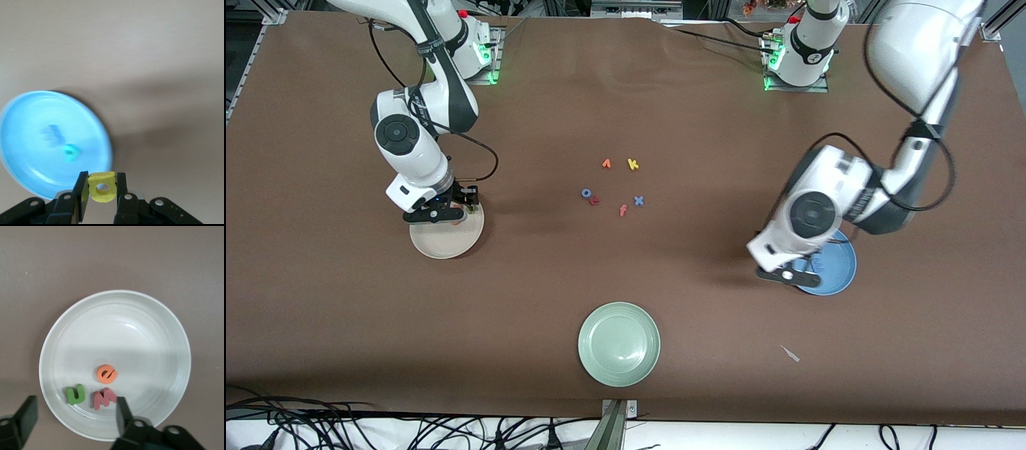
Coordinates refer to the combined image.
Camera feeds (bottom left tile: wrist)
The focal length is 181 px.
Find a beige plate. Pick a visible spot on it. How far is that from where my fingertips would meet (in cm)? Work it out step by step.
Where the fingertips would meet: at (78, 404), depth ≈ 16.4 cm
Beige plate: at (125, 338), depth ≈ 24.5 cm
Ahead = object depth - fingertip depth = 24.5 - 16.4 = 8.1 cm
Right of the fingertips ≈ 5.9 cm
Down from the fingertips ≈ -6.0 cm
Total distance = √(ahead² + right² + down²) = √(8.1² + 5.9² + (-6.0)²) = 11.7 cm
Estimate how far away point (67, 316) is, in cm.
21.5
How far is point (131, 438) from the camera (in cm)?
9.6
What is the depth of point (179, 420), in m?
0.277
